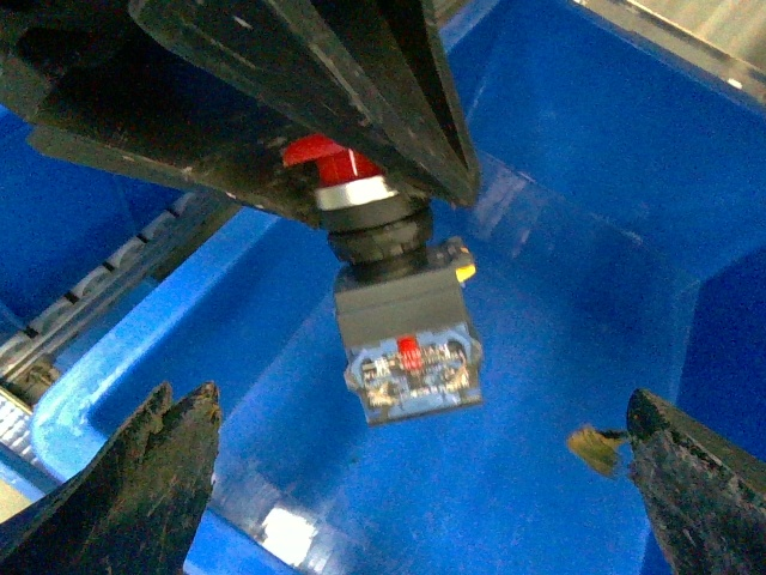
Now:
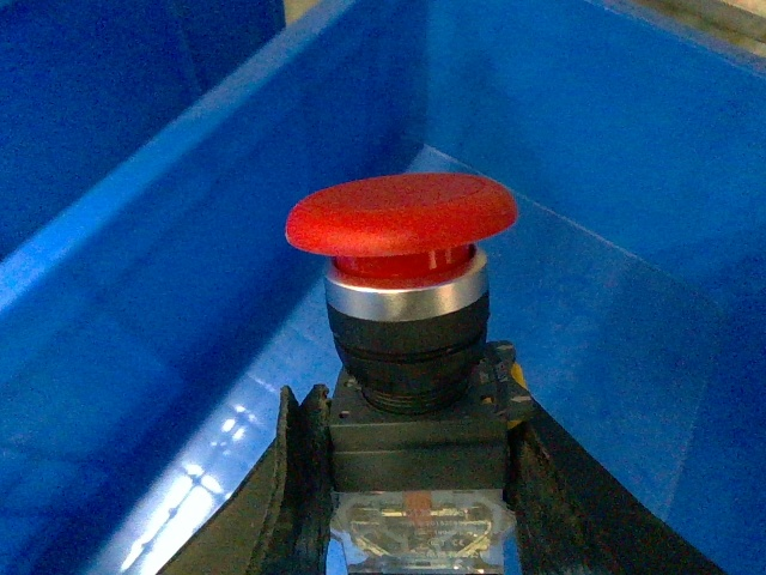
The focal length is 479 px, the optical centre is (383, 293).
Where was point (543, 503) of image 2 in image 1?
on the gripper
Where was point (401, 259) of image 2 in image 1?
moved
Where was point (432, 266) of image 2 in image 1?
moved
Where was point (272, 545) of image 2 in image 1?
on the gripper
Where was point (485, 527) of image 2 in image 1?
moved
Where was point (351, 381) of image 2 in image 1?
on the gripper
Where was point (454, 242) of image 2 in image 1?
moved
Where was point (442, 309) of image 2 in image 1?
moved
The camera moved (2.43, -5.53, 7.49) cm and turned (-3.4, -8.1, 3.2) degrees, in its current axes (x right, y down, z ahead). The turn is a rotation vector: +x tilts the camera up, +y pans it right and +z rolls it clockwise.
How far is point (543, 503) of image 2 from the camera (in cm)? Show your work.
Match in image 1: it moves with the camera, so can't triangulate
Estimated depth: about 7.5 cm
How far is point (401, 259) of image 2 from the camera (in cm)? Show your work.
Match in image 1: it moved, so can't triangulate
Estimated depth: about 7.4 cm
